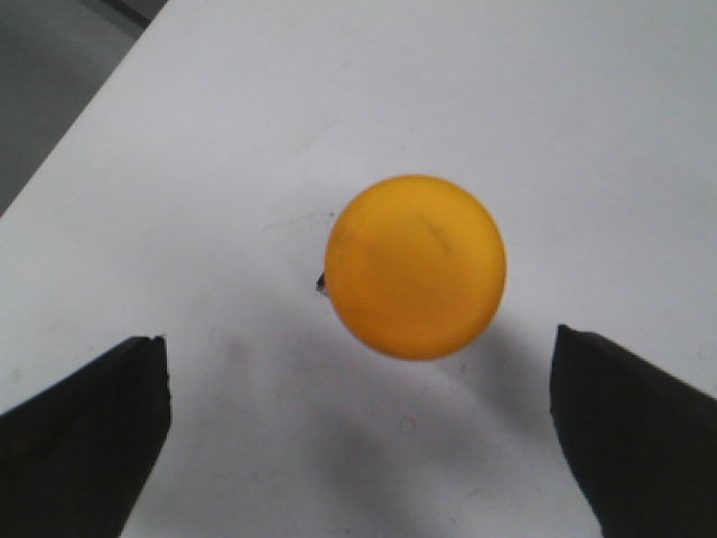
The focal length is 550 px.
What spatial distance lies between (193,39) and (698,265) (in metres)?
0.194

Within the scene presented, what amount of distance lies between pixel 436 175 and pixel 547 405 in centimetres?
8.6

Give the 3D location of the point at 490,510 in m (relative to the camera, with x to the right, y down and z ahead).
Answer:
(0.042, 0.086, 0.178)

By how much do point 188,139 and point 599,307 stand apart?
153mm

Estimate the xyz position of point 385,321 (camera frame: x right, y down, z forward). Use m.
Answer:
(0.005, 0.016, 0.111)

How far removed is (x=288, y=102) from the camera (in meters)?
0.194

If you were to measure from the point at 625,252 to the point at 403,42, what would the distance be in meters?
0.108

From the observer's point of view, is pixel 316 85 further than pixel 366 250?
Yes

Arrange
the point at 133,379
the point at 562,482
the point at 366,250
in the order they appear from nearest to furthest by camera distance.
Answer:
the point at 133,379 < the point at 366,250 < the point at 562,482

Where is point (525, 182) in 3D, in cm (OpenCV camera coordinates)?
(5.9, -2.2, 19.4)

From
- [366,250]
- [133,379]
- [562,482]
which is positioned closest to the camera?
[133,379]

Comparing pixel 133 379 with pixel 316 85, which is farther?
pixel 316 85

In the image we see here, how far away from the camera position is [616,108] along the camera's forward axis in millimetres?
200

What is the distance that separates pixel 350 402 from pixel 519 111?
0.387 feet

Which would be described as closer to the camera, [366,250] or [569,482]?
[366,250]

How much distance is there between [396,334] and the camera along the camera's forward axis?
0.111 m

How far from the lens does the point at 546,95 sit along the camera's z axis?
0.199 m

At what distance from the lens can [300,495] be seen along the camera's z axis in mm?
176

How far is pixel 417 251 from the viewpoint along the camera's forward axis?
0.371ft

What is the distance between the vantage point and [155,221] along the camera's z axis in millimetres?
186

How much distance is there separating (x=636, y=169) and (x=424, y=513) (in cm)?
13.9

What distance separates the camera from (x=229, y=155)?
0.190 meters

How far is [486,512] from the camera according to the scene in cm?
17.8
